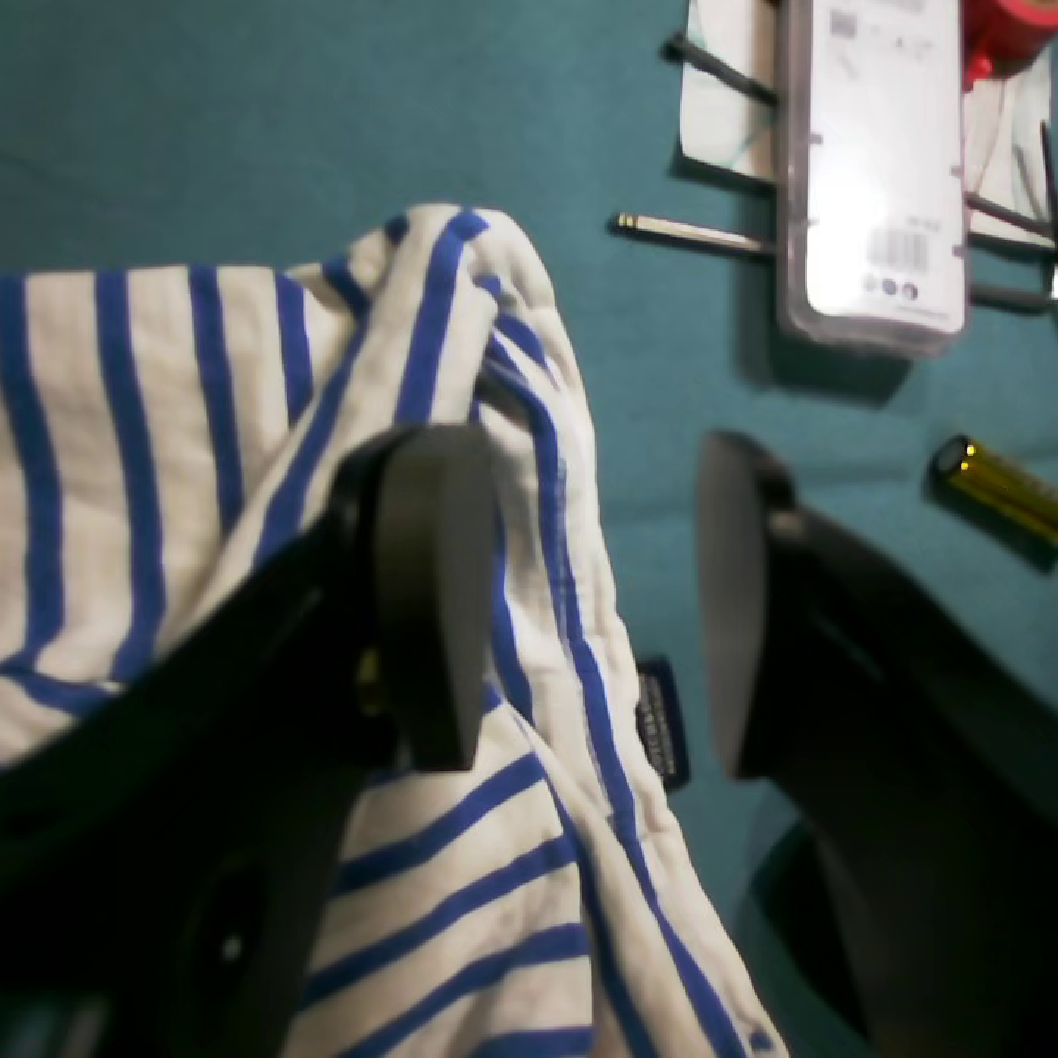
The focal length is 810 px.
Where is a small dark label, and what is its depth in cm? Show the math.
Pixel: (660, 710)
Edges: (649, 658), (671, 790)
Size in the image = √((671 - 649)² + (790 - 658)²) = 134 px
Physical size ≈ 3.2 cm
Depth = focal length · physical size / size in the image = 810 · 3.2 / 134 = 19.3 cm
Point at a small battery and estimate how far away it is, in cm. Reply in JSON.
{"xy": [967, 465], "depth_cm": 21.8}
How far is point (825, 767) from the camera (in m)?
0.085
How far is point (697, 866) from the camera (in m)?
0.194
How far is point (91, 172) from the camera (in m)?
0.174
